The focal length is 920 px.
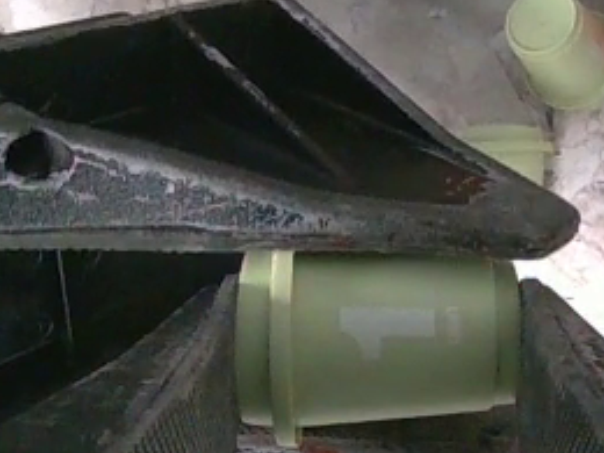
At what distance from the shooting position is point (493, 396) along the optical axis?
0.456ft

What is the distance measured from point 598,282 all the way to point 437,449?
0.552 ft

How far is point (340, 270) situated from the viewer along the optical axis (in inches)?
5.50

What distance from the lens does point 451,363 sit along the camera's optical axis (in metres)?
0.135

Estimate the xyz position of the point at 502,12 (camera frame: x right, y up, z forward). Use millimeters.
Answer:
(76, 81, 337)

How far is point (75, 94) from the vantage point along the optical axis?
0.510 feet

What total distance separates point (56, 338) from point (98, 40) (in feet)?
0.199

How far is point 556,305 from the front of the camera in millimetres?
129

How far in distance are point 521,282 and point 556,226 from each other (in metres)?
0.011

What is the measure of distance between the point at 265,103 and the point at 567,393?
0.078 m

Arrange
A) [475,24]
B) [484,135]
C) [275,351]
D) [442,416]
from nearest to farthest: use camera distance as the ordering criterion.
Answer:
1. [275,351]
2. [442,416]
3. [484,135]
4. [475,24]

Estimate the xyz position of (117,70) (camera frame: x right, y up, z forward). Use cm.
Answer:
(-3.2, 2.7, 16.0)

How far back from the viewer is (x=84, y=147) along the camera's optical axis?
0.435ft

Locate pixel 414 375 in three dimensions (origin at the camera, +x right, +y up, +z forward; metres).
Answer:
(0.017, -0.022, 0.136)

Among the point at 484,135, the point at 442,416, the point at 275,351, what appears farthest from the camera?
the point at 484,135

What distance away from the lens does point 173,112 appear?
0.537 feet

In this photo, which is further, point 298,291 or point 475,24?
point 475,24

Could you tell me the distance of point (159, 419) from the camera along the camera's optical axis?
93 mm

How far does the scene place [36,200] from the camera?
5.31 inches

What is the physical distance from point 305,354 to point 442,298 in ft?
0.072

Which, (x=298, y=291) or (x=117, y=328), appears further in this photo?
(x=117, y=328)

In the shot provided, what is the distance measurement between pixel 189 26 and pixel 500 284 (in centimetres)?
7.3

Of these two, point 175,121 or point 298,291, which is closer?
point 298,291
